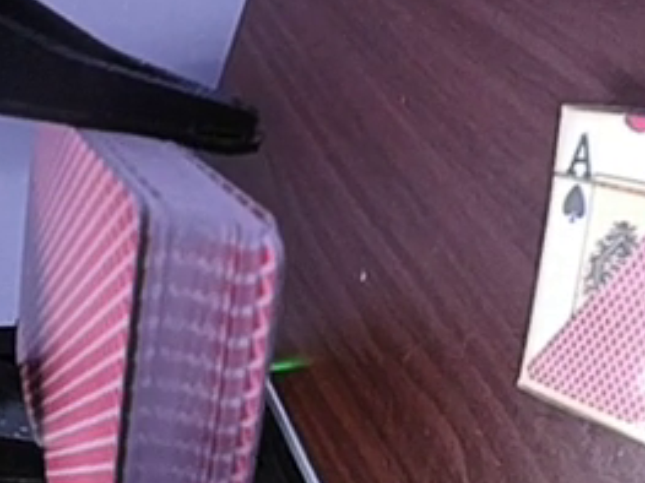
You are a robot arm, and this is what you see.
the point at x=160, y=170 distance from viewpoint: 106 mm.
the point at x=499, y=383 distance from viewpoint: 303 mm.
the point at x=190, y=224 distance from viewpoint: 90 mm.
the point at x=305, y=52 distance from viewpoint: 431 mm.
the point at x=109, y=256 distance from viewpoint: 100 mm.
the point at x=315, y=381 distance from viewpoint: 415 mm.
